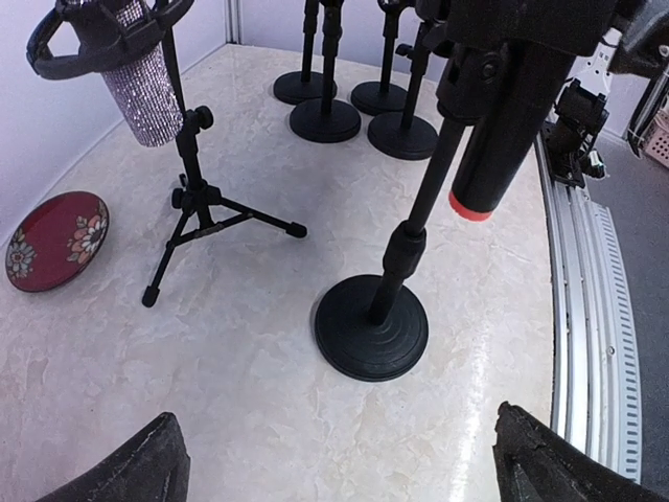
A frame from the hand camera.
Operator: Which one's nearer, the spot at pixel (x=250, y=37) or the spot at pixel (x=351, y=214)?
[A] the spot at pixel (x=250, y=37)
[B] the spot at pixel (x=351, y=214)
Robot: [B] the spot at pixel (x=351, y=214)
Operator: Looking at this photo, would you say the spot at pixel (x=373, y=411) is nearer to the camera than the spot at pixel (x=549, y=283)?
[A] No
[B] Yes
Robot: [B] Yes
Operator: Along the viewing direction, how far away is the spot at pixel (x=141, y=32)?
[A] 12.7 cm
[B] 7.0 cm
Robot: [A] 12.7 cm
